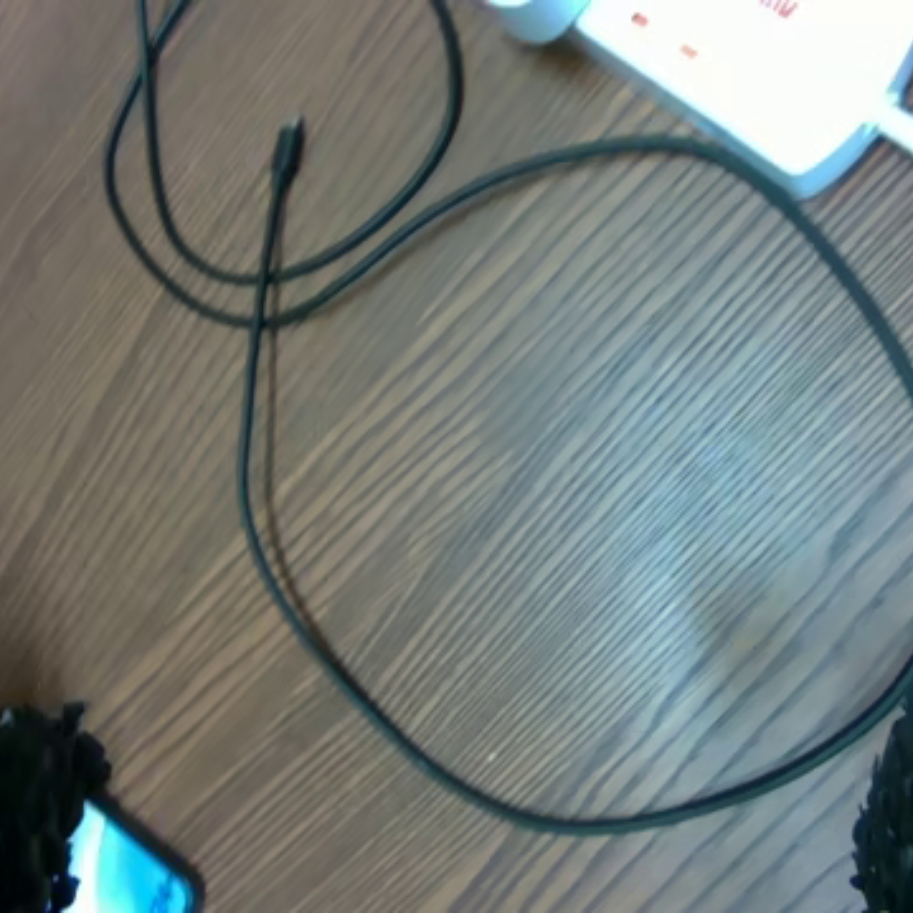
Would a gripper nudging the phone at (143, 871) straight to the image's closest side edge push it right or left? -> left
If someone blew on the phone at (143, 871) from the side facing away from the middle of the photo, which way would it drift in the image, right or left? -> right
